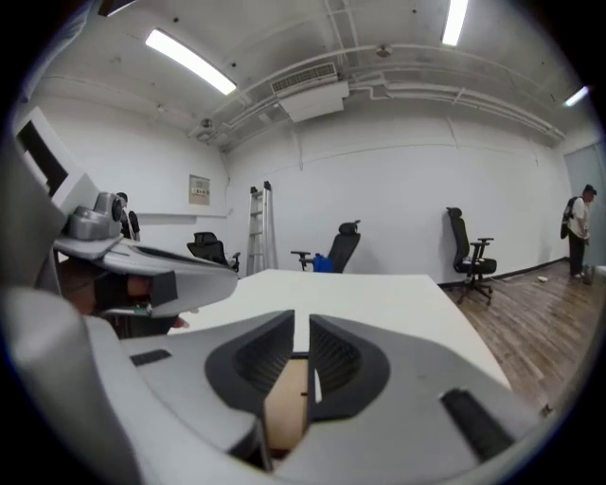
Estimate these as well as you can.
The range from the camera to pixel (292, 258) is 2.55 m.
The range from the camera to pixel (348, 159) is 2.08 m.
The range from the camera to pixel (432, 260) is 1.69 m.
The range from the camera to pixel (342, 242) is 1.67 m.
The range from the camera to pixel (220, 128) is 2.16 m.
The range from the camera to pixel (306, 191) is 2.39 m.
